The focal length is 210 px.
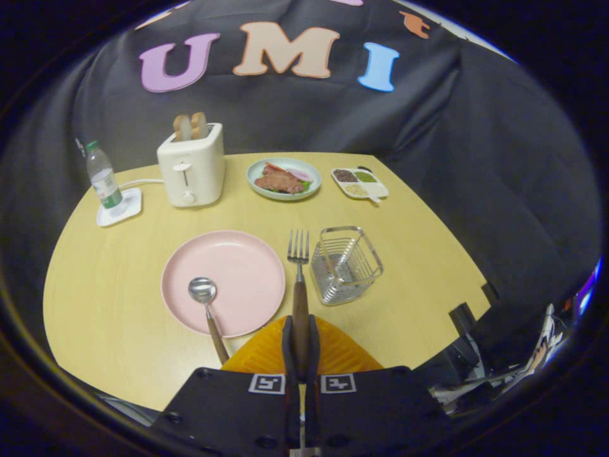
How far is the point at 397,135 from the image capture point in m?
0.81

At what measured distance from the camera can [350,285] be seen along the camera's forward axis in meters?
0.24

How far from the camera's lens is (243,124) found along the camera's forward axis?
65.6cm

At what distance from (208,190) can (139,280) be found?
9.89 inches

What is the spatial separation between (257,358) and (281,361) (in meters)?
0.01

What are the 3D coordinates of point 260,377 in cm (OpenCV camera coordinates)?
(-1.7, 6.6, 5.9)

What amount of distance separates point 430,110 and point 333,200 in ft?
2.51

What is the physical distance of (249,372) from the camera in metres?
0.07

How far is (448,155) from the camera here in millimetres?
763

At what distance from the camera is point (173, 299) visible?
24.9 centimetres

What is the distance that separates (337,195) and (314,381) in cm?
53.7

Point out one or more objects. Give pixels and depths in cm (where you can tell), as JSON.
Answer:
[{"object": "wire holder", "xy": [346, 263]}, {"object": "orange ribbed mat", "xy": [337, 352], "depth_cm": 8.6}, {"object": "fork", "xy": [299, 279]}, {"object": "plate", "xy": [222, 279], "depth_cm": 30.6}, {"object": "worktop", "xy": [103, 304]}, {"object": "spoon", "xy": [205, 298], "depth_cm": 26.9}]

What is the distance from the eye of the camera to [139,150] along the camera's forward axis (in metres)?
0.56

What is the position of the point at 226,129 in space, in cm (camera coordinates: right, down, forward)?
(-28.6, -42.6, 65.0)

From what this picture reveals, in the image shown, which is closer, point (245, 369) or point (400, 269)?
point (245, 369)

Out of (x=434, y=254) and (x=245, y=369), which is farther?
(x=434, y=254)

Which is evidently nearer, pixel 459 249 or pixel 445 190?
pixel 459 249

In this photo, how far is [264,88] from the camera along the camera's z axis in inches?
22.11
